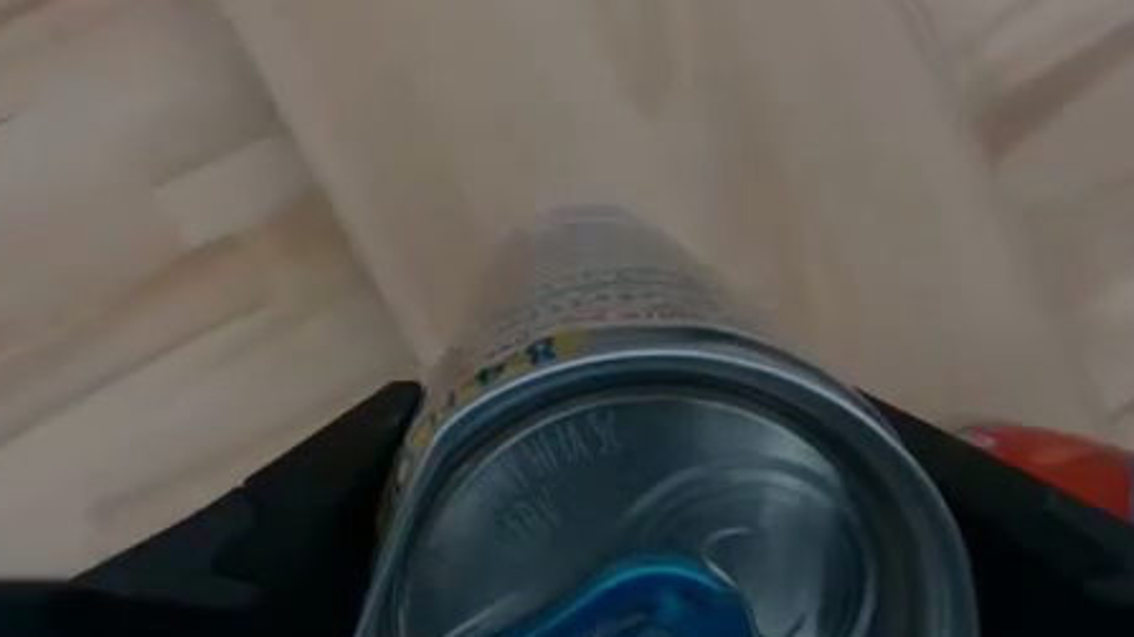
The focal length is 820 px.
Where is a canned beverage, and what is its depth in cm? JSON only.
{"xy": [673, 562], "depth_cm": 6.5}
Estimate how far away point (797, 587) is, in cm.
6.9
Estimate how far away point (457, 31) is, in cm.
23.7
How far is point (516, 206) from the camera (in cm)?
24.2
